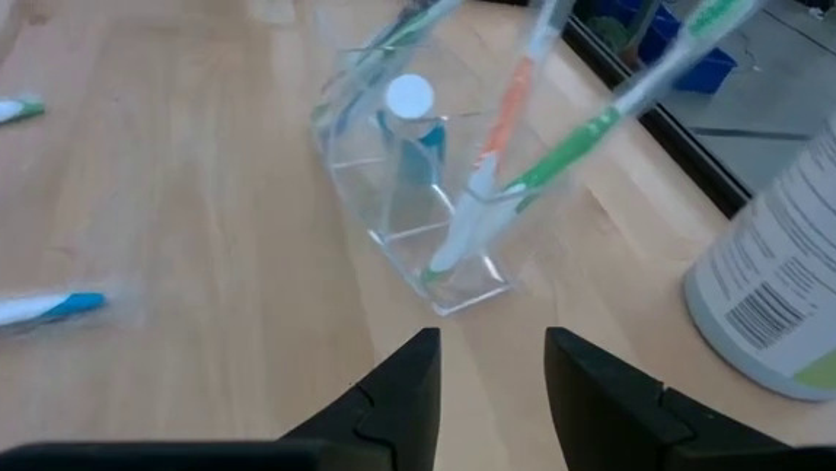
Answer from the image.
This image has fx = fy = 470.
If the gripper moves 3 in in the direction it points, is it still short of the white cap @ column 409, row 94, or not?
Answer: yes
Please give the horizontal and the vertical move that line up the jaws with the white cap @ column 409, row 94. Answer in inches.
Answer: To center the white cap @ column 409, row 94 on the tool axis, the gripper moves 1.1 in left and 2.1 in up.
